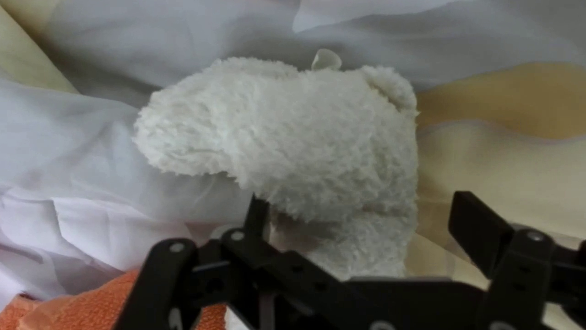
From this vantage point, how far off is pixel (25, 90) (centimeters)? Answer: 13.7 centimeters
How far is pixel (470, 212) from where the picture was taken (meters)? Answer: 0.142 meters
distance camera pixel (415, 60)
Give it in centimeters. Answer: 16.6 centimeters
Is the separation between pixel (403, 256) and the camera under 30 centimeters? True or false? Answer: True
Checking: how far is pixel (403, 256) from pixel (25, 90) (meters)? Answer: 0.170 meters
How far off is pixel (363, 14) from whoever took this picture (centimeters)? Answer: 16.2 centimeters
